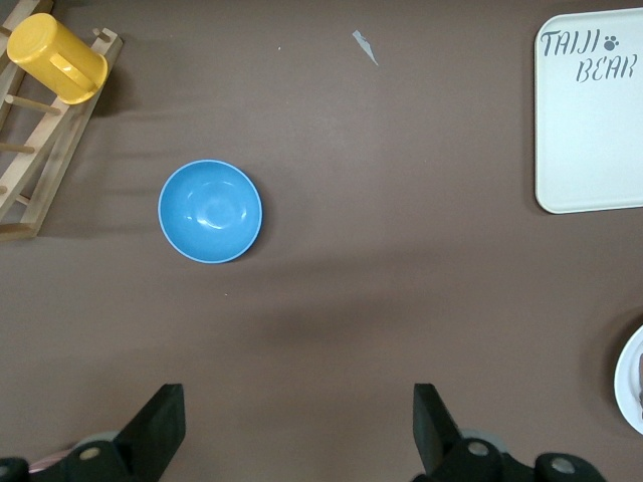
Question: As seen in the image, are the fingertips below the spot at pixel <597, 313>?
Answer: Yes.

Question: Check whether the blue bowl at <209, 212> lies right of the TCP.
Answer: No

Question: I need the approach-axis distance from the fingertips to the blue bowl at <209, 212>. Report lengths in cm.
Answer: I'd say 38.6 cm.

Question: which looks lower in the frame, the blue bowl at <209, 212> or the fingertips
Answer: The fingertips are lower in the frame.

